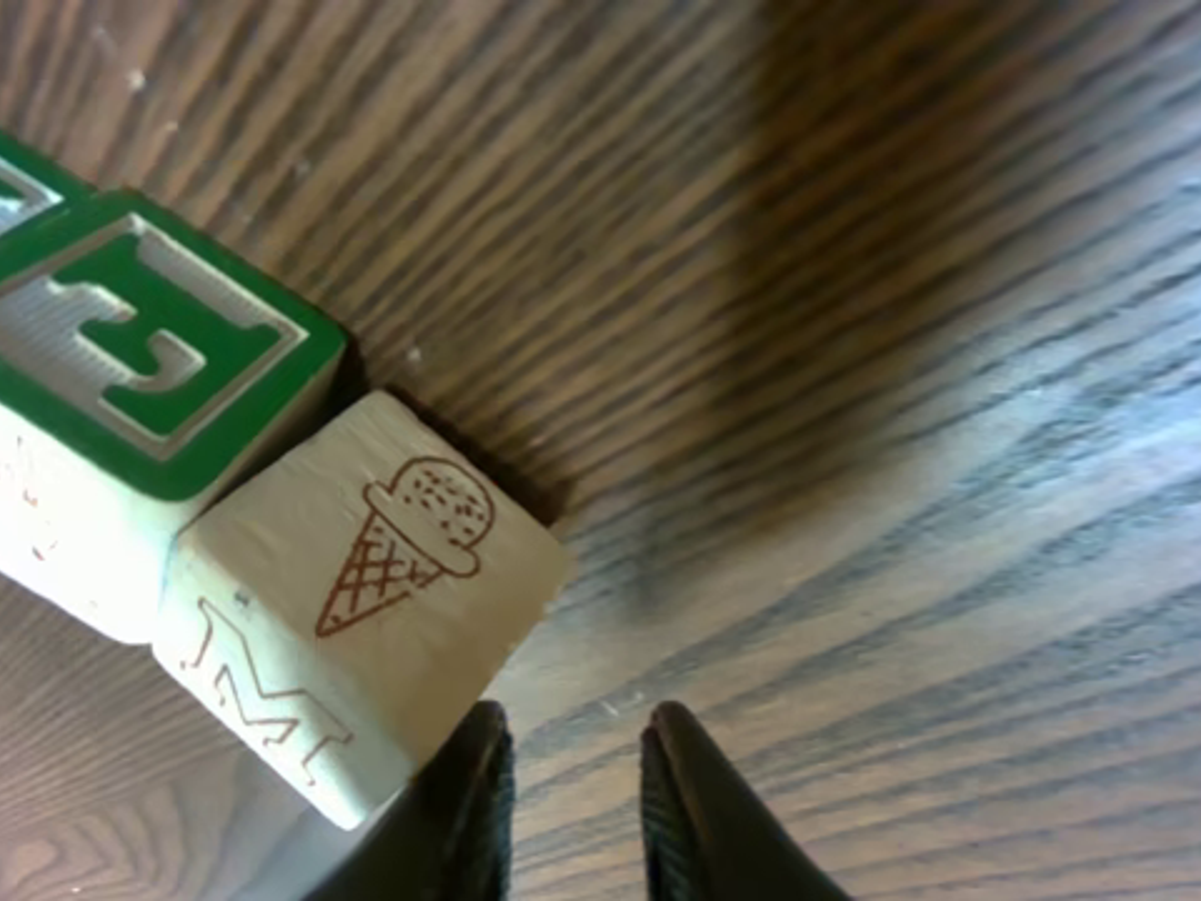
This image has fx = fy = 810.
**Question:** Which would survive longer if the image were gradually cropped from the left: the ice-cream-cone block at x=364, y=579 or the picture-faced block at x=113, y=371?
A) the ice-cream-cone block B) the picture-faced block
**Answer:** A

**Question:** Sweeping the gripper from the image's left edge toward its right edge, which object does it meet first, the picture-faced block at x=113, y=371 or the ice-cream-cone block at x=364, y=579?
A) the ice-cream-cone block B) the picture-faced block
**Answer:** B

